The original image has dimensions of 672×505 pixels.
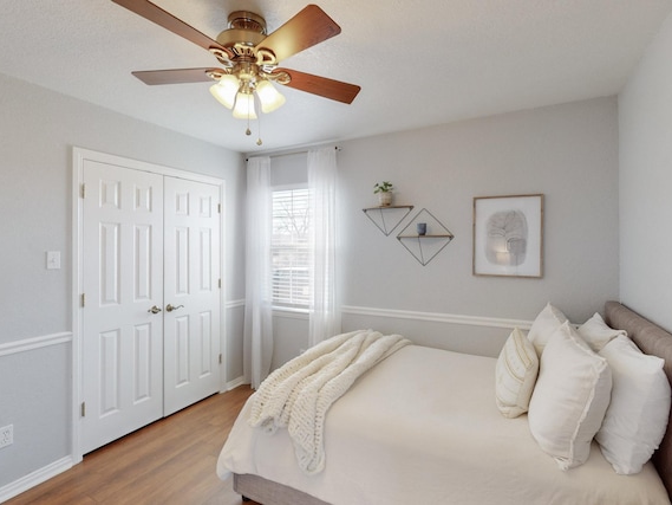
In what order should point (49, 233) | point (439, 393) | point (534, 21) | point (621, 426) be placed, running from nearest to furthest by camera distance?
point (621, 426)
point (534, 21)
point (439, 393)
point (49, 233)

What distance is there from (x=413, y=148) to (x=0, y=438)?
11.7 ft

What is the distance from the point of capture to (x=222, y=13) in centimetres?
160

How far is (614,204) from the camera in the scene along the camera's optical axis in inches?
95.2

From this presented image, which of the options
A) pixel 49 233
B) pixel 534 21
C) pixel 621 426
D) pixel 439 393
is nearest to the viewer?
pixel 621 426

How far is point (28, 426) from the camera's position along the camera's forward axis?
2.32 meters

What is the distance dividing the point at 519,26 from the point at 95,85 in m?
2.56

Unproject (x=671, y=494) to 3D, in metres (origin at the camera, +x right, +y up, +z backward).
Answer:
(1.27, -0.92, -1.29)

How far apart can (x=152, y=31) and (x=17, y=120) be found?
127 centimetres

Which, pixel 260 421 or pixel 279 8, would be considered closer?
pixel 279 8

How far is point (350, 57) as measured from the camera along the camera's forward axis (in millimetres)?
1952

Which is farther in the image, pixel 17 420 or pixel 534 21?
pixel 17 420

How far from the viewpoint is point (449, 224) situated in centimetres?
298

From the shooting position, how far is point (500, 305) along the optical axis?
2774mm

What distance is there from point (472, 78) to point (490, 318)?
179 centimetres

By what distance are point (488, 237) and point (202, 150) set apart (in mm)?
2800

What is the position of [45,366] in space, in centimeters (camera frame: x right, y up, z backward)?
(-196, -77, -242)

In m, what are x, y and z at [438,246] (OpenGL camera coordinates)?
(0.90, 0.05, -3.03)

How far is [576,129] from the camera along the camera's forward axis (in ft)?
8.24

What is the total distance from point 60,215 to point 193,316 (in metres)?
1.39

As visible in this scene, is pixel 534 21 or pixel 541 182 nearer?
pixel 534 21

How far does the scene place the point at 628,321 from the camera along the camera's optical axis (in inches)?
74.1

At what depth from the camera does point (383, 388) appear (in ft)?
6.83
